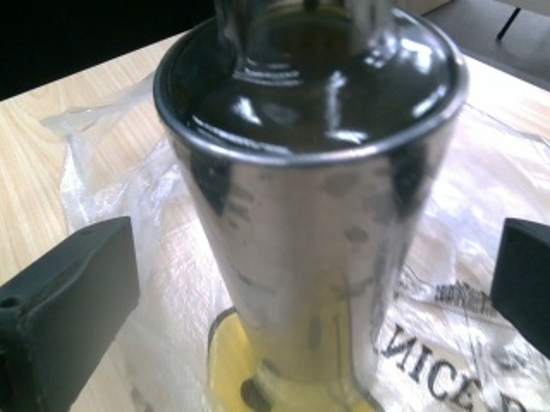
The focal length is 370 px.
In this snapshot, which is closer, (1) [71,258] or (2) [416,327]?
(1) [71,258]

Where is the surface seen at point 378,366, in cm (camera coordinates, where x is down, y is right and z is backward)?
(7.9, 5.1, -18.2)

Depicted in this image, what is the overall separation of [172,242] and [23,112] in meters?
0.23

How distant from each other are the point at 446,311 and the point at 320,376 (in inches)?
3.80

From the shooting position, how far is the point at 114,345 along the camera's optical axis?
20.0 centimetres

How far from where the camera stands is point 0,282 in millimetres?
233

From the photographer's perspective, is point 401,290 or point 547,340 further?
point 401,290

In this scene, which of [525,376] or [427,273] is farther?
[427,273]

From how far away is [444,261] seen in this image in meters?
0.21

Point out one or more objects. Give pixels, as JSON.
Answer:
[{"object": "bottle", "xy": [311, 213]}]

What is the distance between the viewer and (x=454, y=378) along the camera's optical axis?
0.570 ft

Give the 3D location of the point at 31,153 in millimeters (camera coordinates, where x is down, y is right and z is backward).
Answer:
(-44, -203, -313)

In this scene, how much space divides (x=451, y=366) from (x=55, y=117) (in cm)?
36.1

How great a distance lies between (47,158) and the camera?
0.31 meters

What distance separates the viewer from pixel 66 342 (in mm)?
65

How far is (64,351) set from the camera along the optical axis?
0.213ft

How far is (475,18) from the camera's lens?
1656 millimetres

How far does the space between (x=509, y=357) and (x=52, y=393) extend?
0.19 meters
